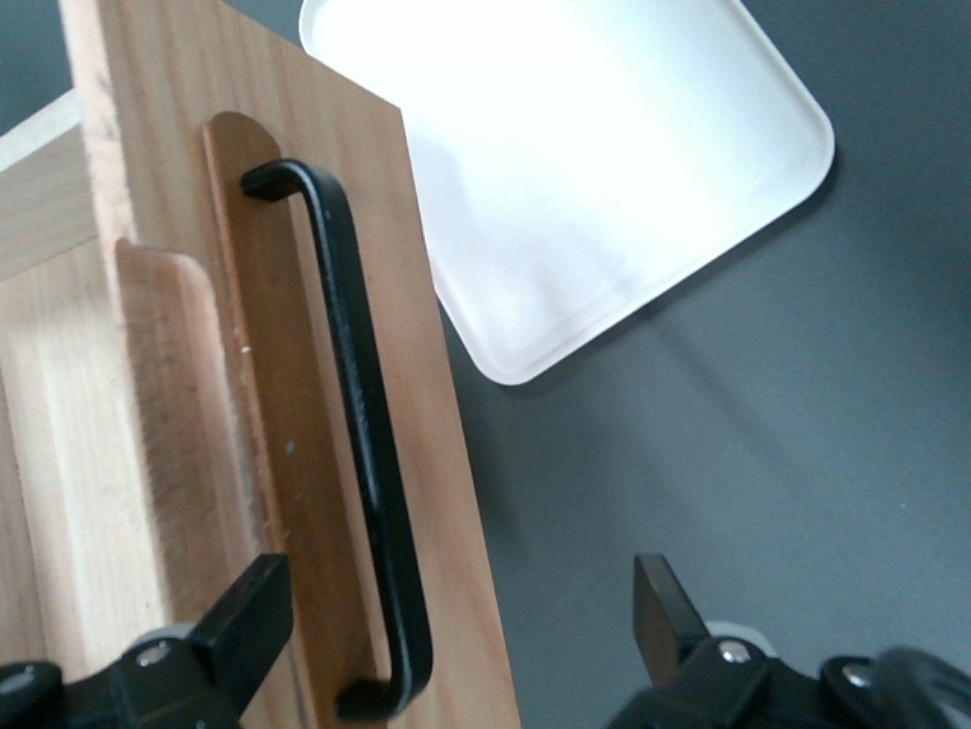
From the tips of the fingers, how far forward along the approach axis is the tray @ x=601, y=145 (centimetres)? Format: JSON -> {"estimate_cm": 26.0}
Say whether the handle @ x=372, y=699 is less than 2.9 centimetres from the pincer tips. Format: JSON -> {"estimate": false}
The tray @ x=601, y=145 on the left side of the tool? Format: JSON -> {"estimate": false}
